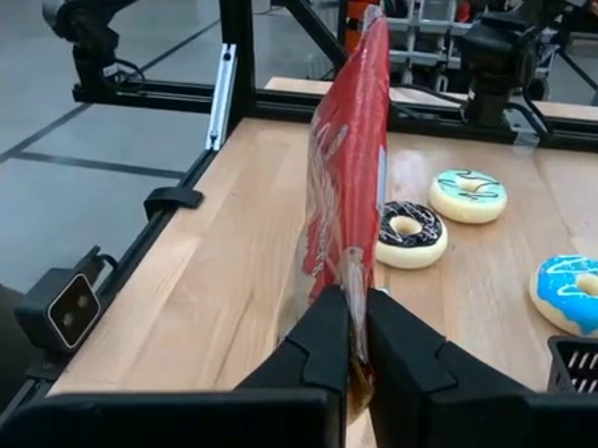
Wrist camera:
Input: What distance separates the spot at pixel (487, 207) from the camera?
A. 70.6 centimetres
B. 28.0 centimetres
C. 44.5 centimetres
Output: C
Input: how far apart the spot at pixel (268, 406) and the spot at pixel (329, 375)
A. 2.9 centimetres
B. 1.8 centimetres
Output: A
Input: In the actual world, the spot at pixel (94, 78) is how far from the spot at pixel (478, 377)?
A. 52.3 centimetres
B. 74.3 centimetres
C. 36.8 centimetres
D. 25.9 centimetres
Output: B
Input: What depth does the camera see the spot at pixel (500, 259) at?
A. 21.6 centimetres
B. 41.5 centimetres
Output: B
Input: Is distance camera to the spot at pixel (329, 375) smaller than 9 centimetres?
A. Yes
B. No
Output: A
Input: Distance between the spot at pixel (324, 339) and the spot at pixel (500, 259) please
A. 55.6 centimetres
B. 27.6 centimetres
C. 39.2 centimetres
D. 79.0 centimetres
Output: C
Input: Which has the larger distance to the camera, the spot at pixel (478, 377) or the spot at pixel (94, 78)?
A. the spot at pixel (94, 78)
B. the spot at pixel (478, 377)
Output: A
